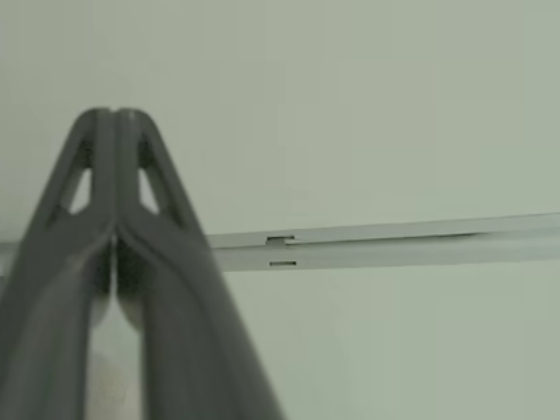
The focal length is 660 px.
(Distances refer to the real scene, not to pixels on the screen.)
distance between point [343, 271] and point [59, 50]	49 centimeters.
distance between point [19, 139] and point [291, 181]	33 centimeters.
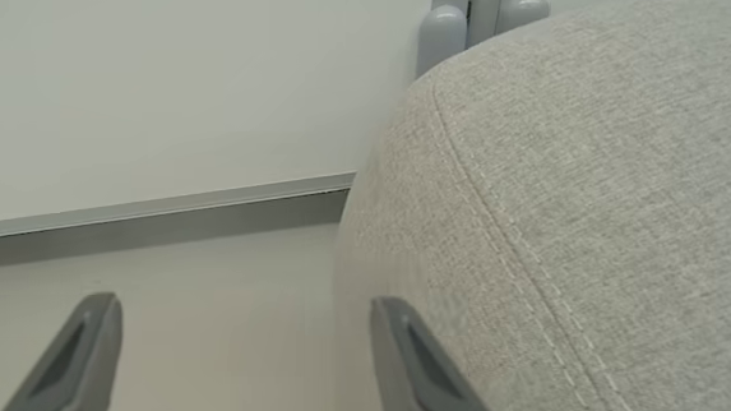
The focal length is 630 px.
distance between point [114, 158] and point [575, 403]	51 centimeters.
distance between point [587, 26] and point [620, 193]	11 centimeters.
